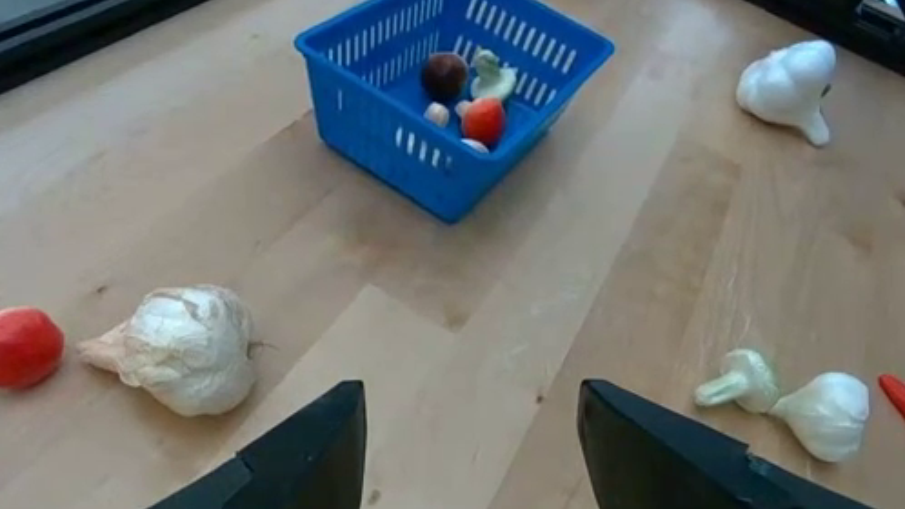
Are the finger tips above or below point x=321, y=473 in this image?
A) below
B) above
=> B)
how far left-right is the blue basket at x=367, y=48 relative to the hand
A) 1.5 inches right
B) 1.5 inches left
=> B)
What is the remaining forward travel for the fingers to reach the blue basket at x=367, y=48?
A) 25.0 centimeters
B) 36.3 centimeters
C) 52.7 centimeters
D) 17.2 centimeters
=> A)
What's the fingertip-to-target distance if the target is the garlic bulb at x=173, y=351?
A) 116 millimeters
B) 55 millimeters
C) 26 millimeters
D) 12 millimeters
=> A)
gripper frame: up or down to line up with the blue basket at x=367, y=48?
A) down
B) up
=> B)
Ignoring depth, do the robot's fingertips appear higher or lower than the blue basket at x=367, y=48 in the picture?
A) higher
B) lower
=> B)
